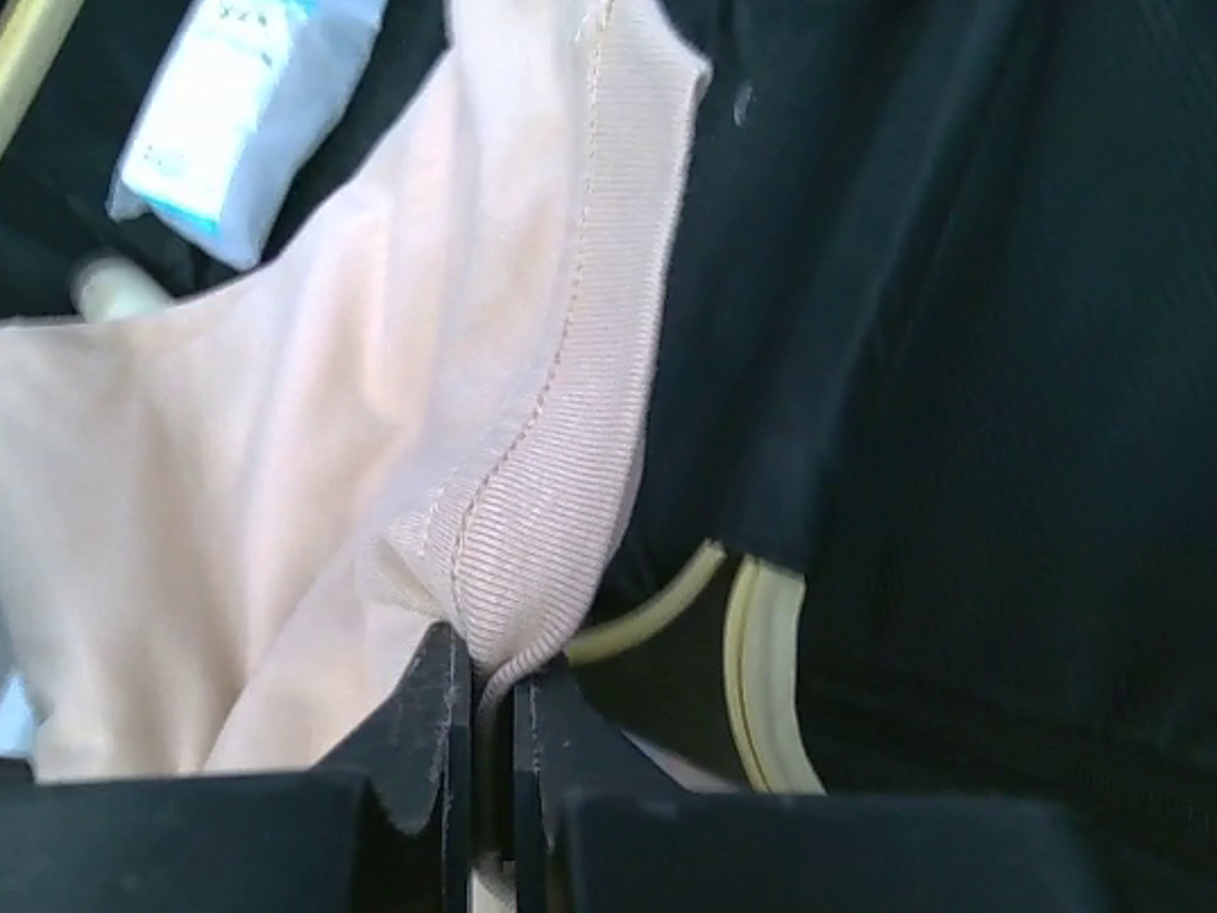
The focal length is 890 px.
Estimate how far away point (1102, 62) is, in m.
0.28
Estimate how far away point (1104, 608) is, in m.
0.23
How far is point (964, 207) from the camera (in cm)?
29.1
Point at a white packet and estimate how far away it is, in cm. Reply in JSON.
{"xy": [259, 73], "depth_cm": 42.6}
